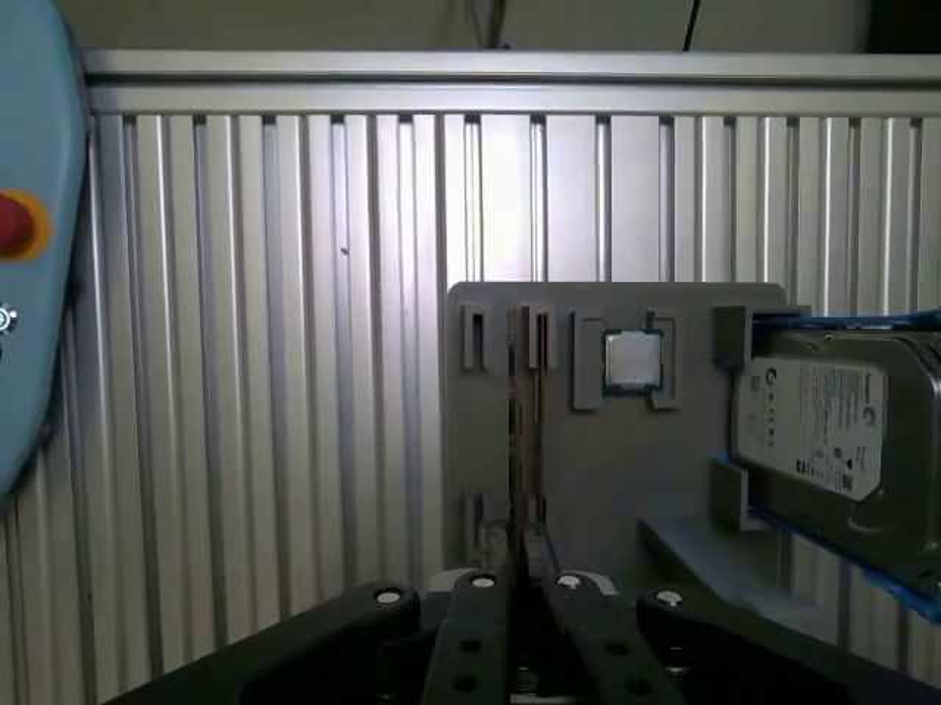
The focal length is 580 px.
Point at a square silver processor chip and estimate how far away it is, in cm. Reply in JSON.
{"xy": [632, 357], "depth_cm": 33.4}
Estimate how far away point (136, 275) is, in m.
0.335
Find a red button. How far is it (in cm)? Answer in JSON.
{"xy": [22, 237], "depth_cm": 29.3}
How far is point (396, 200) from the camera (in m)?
0.340
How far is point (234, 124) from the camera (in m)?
0.333
